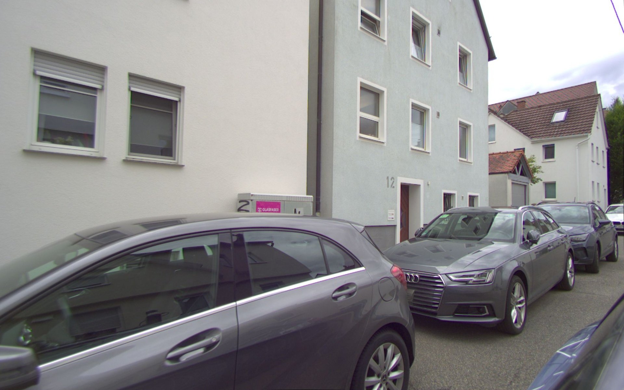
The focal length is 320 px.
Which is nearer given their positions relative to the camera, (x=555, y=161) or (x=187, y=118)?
(x=187, y=118)

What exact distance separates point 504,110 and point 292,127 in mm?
28406

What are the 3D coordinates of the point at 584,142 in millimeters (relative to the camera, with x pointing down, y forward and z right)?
(-3022, 20618, 17665)

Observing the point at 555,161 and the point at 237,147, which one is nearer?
the point at 237,147

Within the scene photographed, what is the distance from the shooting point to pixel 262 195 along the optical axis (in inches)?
223

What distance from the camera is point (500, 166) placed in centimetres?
1546

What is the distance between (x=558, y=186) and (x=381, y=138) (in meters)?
19.9

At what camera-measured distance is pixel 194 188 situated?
5.49 metres

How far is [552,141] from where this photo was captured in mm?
21903

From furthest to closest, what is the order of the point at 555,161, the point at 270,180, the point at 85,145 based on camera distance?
the point at 555,161 > the point at 270,180 > the point at 85,145

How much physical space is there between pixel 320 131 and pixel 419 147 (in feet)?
12.0

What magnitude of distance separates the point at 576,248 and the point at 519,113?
24337mm

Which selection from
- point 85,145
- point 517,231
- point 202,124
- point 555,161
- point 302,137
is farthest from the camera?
point 555,161

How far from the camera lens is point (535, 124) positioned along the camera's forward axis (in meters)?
23.7

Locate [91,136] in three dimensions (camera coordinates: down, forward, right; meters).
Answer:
(-0.81, 4.90, -3.28)

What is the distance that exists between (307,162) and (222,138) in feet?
6.60

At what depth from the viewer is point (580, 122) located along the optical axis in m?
21.3

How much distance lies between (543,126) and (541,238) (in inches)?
933

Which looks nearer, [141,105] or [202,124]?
[141,105]

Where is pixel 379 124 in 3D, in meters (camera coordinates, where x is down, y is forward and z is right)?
(-1.78, 8.93, 1.98)

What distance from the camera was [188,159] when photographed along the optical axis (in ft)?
17.8

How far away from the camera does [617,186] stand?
94.9 feet

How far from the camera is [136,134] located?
16.8 ft
